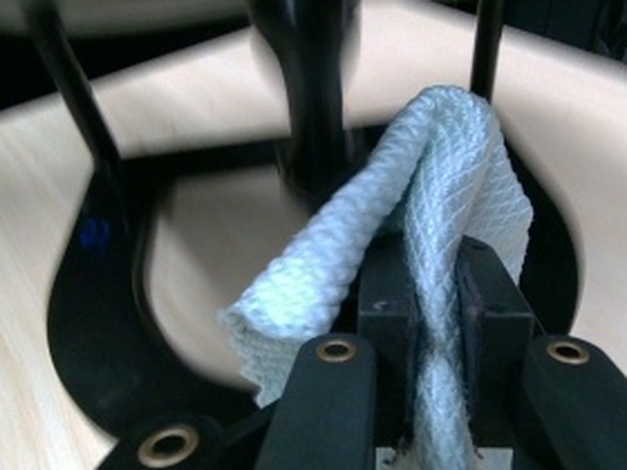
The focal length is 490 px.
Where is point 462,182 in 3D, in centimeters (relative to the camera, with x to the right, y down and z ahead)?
(3.2, -1.1, 10.1)

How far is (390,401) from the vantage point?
0.246 feet

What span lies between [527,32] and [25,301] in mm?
1318

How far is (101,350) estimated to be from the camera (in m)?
0.234

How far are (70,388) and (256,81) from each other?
11.34 inches

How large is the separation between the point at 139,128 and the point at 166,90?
0.060 m

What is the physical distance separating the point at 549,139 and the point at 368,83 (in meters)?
0.156

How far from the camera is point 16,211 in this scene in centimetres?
32.6

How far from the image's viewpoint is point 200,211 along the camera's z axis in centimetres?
30.5

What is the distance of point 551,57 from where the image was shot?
1.343 ft

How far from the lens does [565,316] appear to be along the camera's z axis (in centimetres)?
21.3

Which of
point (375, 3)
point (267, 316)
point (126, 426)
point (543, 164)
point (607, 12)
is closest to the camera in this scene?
point (267, 316)

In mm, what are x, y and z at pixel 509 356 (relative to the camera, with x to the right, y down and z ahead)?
(30, 18, 70)

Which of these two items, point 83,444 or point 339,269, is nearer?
point 339,269

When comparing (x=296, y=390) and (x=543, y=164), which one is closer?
(x=296, y=390)

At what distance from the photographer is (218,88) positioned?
16.63 inches

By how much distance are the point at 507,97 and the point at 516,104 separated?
0.039 ft

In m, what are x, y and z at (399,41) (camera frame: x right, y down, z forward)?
(0.083, -0.186, 0.460)

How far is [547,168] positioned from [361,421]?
0.950ft

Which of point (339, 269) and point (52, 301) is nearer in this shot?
point (339, 269)

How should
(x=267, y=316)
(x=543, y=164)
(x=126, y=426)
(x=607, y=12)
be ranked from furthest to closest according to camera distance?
(x=607, y=12), (x=543, y=164), (x=126, y=426), (x=267, y=316)

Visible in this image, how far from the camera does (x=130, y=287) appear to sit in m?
0.260

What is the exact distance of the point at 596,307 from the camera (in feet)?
0.715
